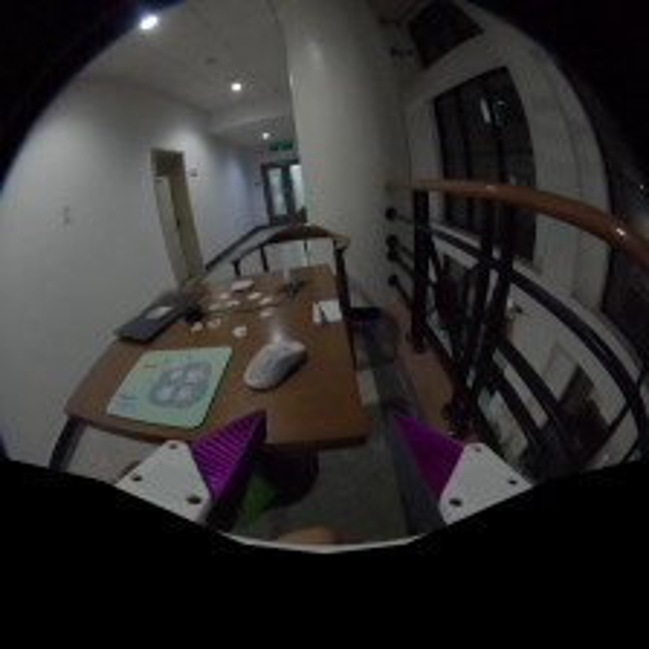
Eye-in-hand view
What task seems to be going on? It looks like the gripper is about to handle something on the table, possibly moving the mouse onto the mat, but the exact task isn't clear.
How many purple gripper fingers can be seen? Two purple gripper fingers can be seen.
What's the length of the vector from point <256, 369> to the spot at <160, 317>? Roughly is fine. approximately 48 cm
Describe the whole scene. A wooden table stands in a dim indoor corridor, with a chair at its far end and a pale pillar behind it. On the table are a light green mat, a pale computer mouse, a flat dark item and some small scattered pieces. A railing with a brown handrail and black bars runs along the right side, near dark windows.
